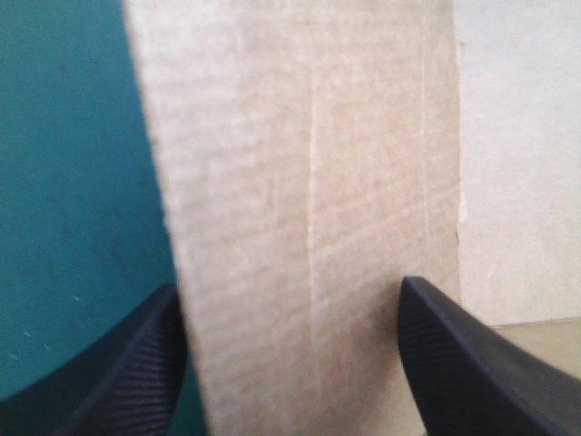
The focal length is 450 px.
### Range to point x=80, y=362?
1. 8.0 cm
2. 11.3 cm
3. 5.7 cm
1.

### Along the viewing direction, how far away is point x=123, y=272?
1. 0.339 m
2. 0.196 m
2.

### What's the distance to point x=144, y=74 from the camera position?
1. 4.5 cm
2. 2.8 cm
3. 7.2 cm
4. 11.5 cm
3.

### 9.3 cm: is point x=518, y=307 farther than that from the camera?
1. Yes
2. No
1.

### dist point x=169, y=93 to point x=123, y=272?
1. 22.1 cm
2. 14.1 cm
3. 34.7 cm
2.

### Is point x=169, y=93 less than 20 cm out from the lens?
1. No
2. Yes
2.

